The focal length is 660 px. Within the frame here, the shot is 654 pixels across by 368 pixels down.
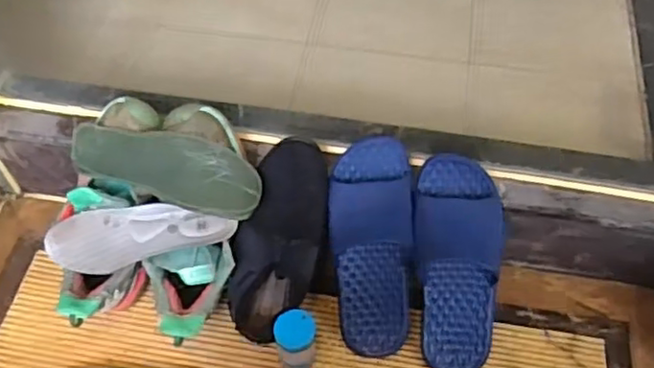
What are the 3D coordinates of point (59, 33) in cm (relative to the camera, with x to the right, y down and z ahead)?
(-50.1, -28.3, 123.3)

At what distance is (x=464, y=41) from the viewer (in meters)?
1.234

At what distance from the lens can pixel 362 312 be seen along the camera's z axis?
0.847 metres

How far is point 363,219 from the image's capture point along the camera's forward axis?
31.95 inches

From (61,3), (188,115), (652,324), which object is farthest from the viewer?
(61,3)

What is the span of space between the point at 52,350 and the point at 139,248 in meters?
0.217

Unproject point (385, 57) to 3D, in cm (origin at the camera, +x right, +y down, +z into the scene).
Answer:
(10.7, -23.4, 121.8)

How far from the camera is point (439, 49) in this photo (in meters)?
1.229

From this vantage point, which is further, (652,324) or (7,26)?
(7,26)

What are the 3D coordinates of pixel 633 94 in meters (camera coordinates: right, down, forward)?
(0.531, -0.155, 1.140)

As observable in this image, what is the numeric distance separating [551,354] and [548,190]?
0.214m

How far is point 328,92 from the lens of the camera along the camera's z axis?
46.24 inches

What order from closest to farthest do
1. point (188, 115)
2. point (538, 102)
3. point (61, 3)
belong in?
1. point (188, 115)
2. point (538, 102)
3. point (61, 3)

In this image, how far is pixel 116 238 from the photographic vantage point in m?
0.800

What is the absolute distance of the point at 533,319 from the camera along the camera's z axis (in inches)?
35.43

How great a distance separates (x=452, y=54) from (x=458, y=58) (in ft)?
0.061

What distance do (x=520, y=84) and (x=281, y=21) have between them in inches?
18.13

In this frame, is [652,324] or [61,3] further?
[61,3]

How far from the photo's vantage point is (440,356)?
0.833 m

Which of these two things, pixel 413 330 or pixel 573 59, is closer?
pixel 413 330

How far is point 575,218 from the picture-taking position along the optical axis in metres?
0.815

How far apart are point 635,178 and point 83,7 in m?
1.027

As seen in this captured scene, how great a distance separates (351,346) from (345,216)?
0.581 ft
